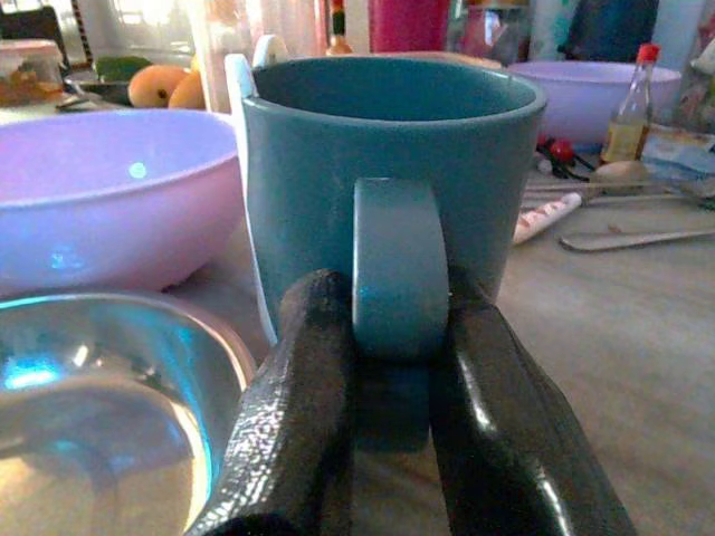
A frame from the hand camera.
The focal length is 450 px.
What is the distance between the camera and the point at column 59, row 106 in centimetres? Format: JSON
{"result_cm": 52.0}

Please tell me whether the point at column 136, row 472 or the point at column 146, row 219 is farther from the camera. Format: JSON
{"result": "point at column 146, row 219"}

At what distance from the camera does the point at column 88, row 208 appear in centimetres? Format: JSON
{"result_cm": 14.9}

Let me know the depth of the point at column 663, row 479. In centimetres, please. Format: JSON
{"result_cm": 12.9}

The point at column 689, row 376 — depth in centimetres? Format: JSON
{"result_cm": 16.7}

How far is the point at column 96, row 385 from me, looking through this camera in centimetres? Format: JSON
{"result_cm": 15.5}

